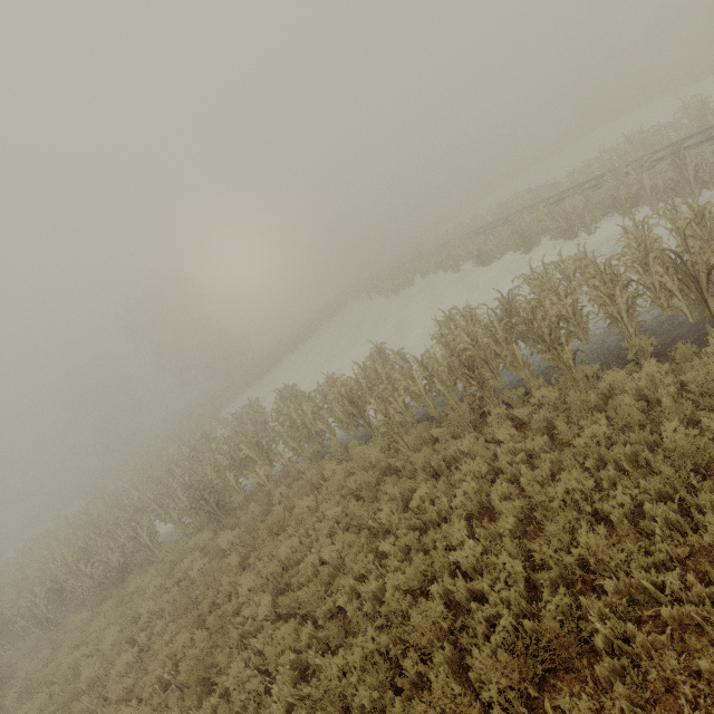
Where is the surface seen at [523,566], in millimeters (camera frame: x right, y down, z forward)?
(2393, 3001, 5121)

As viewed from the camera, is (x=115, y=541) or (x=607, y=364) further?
(x=115, y=541)

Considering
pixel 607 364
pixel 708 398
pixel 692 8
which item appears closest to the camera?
pixel 708 398

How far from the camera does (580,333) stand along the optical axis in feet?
27.7

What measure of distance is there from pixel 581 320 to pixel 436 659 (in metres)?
7.16

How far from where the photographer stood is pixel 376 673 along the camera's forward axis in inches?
192

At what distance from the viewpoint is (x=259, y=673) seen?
20.8 feet

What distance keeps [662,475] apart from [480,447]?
2.92 metres

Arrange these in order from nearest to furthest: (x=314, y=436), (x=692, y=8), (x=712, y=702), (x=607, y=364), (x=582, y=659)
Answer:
(x=712, y=702) < (x=582, y=659) < (x=607, y=364) < (x=314, y=436) < (x=692, y=8)

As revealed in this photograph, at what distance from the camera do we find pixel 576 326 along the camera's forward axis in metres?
8.45

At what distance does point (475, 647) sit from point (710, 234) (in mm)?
9208

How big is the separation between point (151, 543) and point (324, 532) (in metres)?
8.84

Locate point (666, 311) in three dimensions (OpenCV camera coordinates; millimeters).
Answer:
(6199, -905, 7148)

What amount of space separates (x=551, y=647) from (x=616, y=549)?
1.32 m

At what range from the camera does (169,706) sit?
652 cm

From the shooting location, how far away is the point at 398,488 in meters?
7.73

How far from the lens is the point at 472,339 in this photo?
9164 mm

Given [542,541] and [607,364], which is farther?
[607,364]

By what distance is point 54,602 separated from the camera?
50.2 feet

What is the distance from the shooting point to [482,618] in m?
4.61

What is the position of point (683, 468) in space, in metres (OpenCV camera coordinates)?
(4.10, 1.39, 4.48)

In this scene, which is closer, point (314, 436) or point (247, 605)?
point (247, 605)
